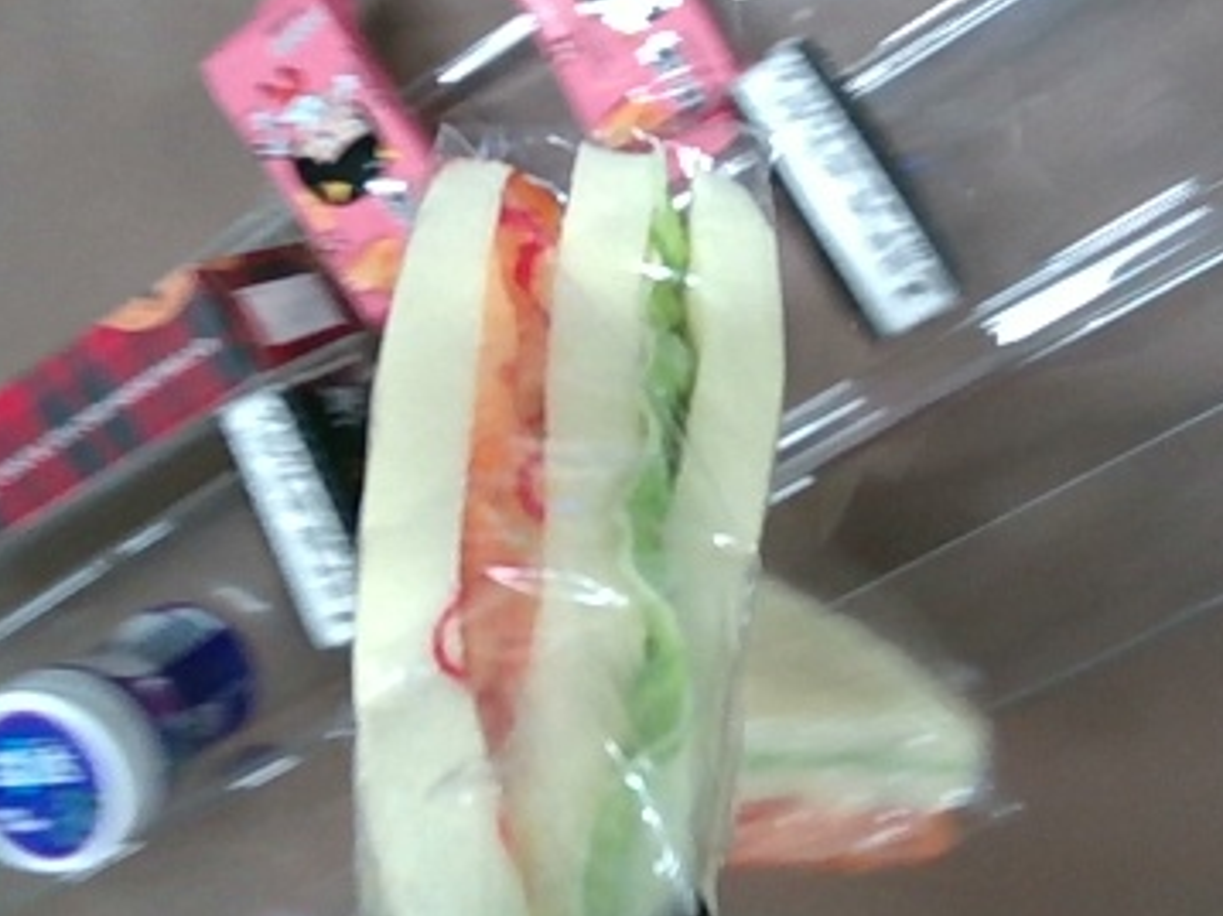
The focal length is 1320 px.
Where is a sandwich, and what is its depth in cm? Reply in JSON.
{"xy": [582, 353], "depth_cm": 15.0}
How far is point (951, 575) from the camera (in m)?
0.47
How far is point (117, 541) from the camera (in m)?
0.51
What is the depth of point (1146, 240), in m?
0.44
